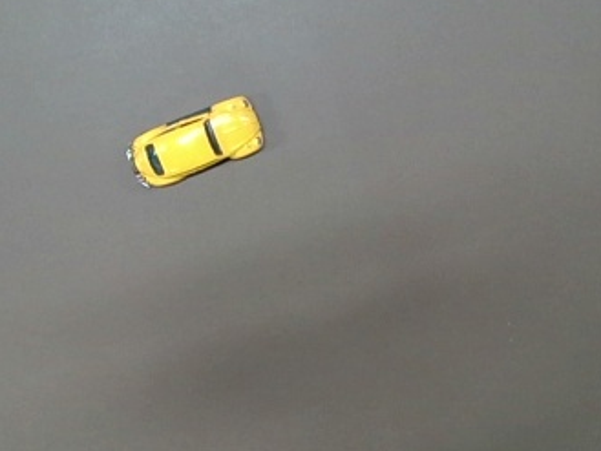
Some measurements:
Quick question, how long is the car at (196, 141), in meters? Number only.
0.107
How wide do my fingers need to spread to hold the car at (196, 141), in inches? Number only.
1.7
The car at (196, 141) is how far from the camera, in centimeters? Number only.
55.5
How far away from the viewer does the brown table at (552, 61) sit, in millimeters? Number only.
574
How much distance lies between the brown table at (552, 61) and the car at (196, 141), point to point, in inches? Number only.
11.7
